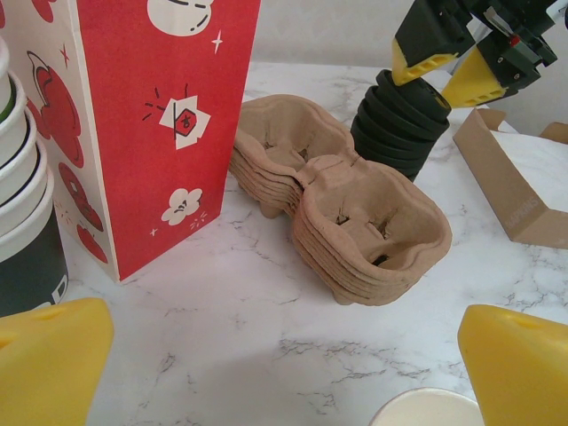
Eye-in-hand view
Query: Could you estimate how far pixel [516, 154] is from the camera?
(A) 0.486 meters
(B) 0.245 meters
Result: (A)
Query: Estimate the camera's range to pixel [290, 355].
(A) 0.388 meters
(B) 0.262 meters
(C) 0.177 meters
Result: (B)
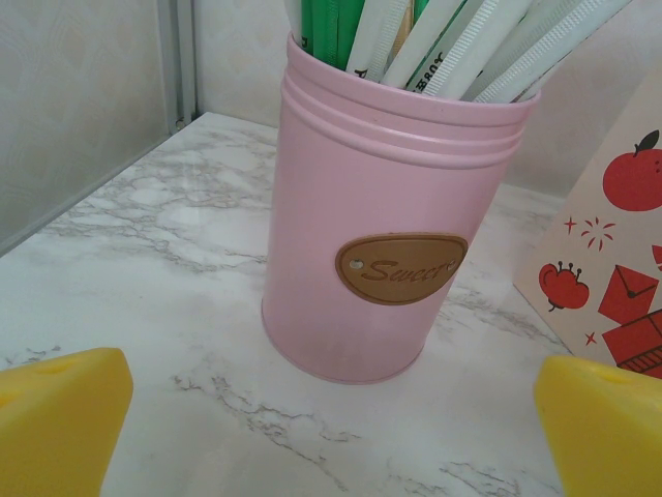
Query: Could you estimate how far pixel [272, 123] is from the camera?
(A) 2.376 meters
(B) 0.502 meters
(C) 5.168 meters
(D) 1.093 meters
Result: (B)
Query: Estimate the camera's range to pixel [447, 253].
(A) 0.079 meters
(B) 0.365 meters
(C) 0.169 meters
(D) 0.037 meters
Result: (C)
